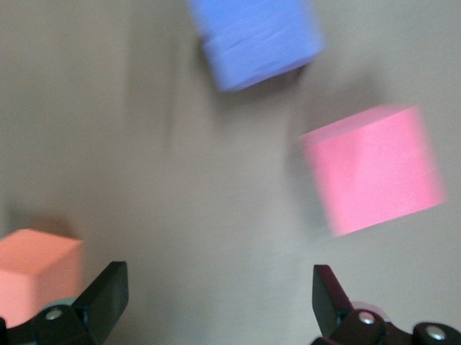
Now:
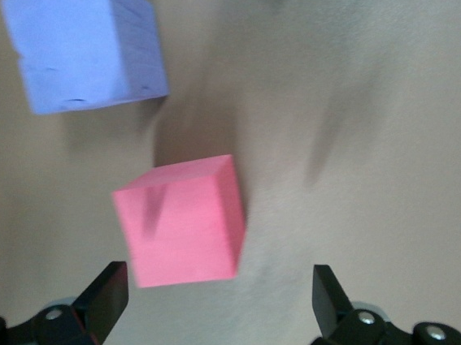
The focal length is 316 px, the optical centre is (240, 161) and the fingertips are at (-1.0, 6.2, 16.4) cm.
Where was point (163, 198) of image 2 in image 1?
[360, 144]
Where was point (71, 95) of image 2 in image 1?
[265, 60]
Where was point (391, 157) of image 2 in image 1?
out of view
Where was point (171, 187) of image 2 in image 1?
[366, 132]
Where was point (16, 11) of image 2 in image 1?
out of view
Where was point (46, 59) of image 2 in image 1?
[238, 34]
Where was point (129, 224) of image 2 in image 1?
[330, 172]
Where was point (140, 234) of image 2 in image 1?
[341, 180]
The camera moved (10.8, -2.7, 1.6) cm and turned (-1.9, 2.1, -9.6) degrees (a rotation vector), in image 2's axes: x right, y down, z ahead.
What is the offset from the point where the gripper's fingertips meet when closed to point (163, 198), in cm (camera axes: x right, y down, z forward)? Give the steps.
Match in image 1: (360, 144)
Lens distortion: small
With the camera's turn undone = (360, 144) rotated by (1.9, -2.1, 9.6) degrees = (349, 153)
Shift in x = 349 − 163 = 186 px
Pixels from centre = 349 − 240 = 109 px
Depth = (focal length × move right − pixels from centre × move ahead) / shift = (316 × 10.8 − 109 × 1.6) / 186 = (3412.8 − 174.4) / 186 = 3238.4 / 186 = 17.4 cm
Right of the camera = (x − centre x) × depth / focal length = (163 − 240) × 17.4 / 316 = -4.2 cm
Down from the camera = (y − centre y) × depth / focal length = (198 − 161) × 17.4 / 316 = 2.0 cm
From the fingertips = (right, down, depth) − fingertips = (-4.2, 2.0, 17.4) − (-1.0, 6.2, 16.4) = (-3.2, -4.2, 1.0) cm
Between the fingers? no
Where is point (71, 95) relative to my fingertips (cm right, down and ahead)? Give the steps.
Match in image 1: (265, 60)
Lens distortion: small
With the camera's turn undone = (265, 60) rotated by (1.9, -2.1, 9.6) degrees = (271, 53)
Shift in x = 271 − 71 = 200 px
Pixels from centre = 271 − 240 = 31 px
Depth = (focal length × move right − pixels from centre × move ahead) / shift = (316 × 10.8 − 31 × 1.6) / 200 = (3412.8 − 49.6) / 200 = 3363.2 / 200 = 16.8 cm
Right of the camera = (x − centre x) × depth / focal length = (71 − 240) × 16.8 / 316 = -9.0 cm
Down from the camera = (y − centre y) × depth / focal length = (95 − 161) × 16.8 / 316 = -3.5 cm
From the fingertips = (right, down, depth) − fingertips = (-9.0, -3.5, 16.8) − (-1.0, 6.2, 16.4) = (-8.0, -9.7, 0.4) cm
Between the fingers? no
